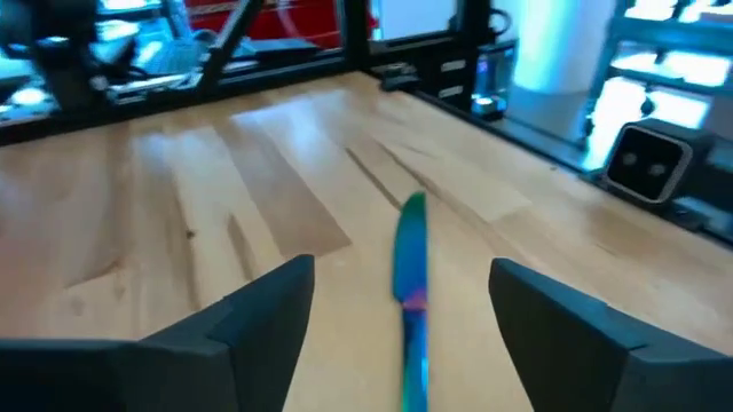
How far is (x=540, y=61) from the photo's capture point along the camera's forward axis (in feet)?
7.014

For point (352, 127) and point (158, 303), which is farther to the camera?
point (352, 127)

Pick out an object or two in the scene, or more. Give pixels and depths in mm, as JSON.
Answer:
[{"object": "knife", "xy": [409, 285], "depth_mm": 220}]

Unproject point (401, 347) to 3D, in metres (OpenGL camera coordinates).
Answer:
(0.016, -0.070, -0.188)

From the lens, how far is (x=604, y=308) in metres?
0.072

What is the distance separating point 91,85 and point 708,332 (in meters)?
0.593

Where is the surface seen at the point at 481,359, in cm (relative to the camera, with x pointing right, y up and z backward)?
(5.4, -7.3, -17.9)

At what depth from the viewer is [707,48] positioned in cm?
140.4

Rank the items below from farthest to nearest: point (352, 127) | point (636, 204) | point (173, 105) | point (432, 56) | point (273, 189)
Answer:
1. point (432, 56)
2. point (173, 105)
3. point (352, 127)
4. point (273, 189)
5. point (636, 204)

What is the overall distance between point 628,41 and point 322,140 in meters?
1.854

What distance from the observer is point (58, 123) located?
0.446 metres

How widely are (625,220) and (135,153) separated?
0.462 m

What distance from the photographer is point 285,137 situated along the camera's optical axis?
1.346 feet

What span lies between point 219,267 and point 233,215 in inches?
2.32

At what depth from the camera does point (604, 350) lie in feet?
0.198

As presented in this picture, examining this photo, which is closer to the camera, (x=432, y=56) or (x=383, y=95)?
(x=383, y=95)

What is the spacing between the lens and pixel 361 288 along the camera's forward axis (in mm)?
222

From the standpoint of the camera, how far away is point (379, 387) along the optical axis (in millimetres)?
172
